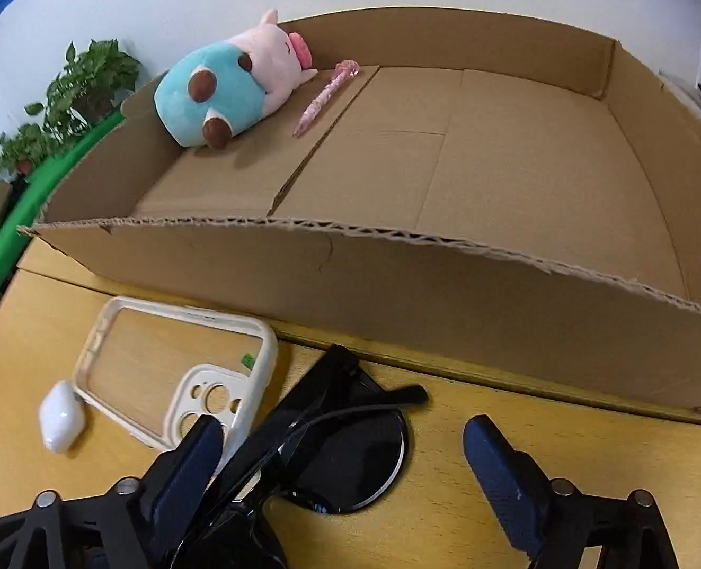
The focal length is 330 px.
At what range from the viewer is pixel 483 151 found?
195mm

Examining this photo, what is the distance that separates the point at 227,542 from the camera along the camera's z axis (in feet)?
0.27

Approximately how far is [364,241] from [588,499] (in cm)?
8.5

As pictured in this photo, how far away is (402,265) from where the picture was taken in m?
0.07

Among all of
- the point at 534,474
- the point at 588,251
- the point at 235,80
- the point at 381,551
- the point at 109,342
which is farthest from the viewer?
the point at 235,80

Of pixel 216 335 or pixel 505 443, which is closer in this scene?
pixel 505 443

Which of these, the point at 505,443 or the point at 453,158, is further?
the point at 453,158

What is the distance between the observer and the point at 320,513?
0.10 m

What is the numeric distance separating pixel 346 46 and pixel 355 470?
409mm

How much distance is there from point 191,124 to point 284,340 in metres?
0.20

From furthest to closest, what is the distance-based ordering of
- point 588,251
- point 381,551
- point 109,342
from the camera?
point 109,342 → point 588,251 → point 381,551

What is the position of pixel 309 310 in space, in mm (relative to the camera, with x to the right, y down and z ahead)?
(-15, 10, 119)

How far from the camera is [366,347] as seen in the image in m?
0.13

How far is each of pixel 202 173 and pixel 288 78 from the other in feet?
0.40

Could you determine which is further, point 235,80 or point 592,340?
point 235,80

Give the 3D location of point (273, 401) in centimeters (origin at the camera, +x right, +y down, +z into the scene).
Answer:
(-3.3, 5.0, 13.1)

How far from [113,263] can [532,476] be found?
211mm

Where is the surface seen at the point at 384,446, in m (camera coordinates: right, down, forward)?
(0.013, 0.060, 0.111)

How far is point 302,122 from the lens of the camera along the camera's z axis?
0.24m

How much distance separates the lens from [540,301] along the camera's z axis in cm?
6.3

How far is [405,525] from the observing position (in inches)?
3.67

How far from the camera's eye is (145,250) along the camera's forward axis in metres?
0.11

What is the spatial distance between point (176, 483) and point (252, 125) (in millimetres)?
295
